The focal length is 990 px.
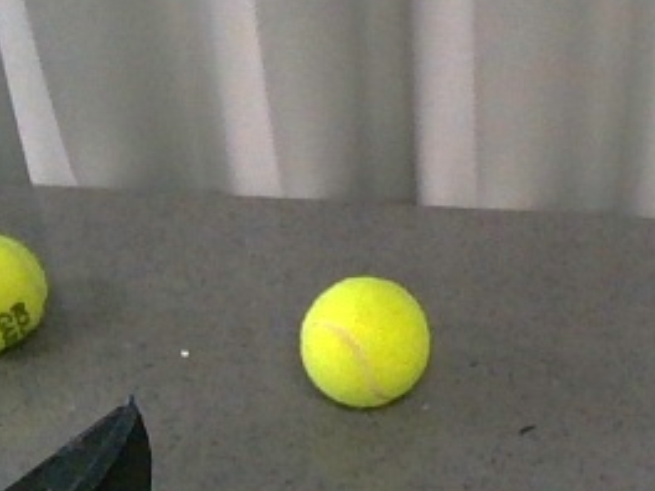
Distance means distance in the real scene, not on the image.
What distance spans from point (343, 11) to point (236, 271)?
0.192 metres

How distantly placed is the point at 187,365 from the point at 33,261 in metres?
0.112

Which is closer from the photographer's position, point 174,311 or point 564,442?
point 564,442

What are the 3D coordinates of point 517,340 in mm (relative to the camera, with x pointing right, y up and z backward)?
(113, -57, -580)

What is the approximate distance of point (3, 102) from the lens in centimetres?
77.2

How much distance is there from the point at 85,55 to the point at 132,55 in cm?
3.3

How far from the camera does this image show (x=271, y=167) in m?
0.738

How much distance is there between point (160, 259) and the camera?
2.254 ft

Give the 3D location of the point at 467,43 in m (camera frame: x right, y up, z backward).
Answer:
(0.092, 0.133, -0.641)

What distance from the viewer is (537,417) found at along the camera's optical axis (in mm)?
519

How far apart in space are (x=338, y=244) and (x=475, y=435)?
0.706 feet

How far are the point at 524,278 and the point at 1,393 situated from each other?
1.044 ft

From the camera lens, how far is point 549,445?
0.500m

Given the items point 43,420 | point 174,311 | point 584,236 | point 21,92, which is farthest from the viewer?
point 21,92

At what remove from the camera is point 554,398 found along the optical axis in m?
0.532

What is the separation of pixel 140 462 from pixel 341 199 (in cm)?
66.4

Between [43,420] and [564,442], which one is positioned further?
[43,420]

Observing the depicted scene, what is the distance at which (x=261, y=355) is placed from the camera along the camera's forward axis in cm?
58.3

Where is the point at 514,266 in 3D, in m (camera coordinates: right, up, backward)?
(0.125, -0.014, -0.650)

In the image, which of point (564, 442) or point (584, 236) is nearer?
point (564, 442)

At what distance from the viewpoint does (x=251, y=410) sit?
0.542 m

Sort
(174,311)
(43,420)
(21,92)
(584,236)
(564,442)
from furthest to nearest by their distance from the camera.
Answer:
1. (21,92)
2. (584,236)
3. (174,311)
4. (43,420)
5. (564,442)

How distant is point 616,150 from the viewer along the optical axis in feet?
2.313
